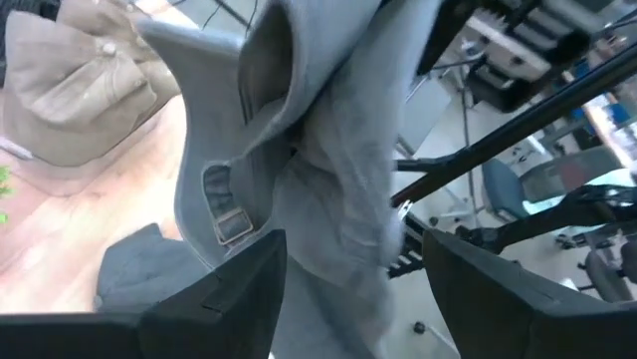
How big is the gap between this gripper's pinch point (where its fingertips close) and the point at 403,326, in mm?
2037

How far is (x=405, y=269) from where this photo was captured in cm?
97.1

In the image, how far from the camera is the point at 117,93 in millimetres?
410

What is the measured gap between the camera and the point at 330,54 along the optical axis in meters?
0.089

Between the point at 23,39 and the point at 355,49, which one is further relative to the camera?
the point at 23,39

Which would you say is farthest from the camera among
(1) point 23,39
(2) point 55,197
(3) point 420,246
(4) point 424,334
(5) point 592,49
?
(4) point 424,334

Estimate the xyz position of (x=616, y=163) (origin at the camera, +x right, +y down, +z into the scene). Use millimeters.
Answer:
(1982, -133, 2141)

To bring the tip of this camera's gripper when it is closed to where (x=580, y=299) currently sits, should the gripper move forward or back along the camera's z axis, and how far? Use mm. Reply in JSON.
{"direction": "back", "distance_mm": 50}

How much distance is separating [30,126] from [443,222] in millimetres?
2685

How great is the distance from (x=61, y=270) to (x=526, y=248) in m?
3.573

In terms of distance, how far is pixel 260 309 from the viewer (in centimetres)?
7.8

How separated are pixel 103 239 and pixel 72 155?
125mm

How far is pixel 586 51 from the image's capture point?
0.510ft

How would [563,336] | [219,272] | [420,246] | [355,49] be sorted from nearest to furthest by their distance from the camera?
[563,336], [219,272], [355,49], [420,246]

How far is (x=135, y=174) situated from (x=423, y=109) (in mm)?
981

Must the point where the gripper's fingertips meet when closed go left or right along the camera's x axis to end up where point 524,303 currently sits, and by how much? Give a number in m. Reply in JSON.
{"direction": "right", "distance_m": 0.028}

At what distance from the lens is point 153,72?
44.8 cm

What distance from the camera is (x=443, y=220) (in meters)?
2.666

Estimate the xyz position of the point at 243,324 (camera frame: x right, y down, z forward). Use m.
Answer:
(-0.016, 0.030, 0.068)

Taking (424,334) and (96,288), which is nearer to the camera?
(96,288)

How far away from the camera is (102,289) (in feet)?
1.329

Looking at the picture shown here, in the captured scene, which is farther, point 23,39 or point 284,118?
point 23,39

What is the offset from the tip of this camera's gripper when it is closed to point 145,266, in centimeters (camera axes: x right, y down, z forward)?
(-24.3, 9.2, 31.7)

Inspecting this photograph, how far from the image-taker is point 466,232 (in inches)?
33.98

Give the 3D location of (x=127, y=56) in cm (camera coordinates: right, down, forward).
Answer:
(-25.8, -16.9, 42.6)

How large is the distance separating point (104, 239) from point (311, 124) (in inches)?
19.08

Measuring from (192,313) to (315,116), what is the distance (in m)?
0.068
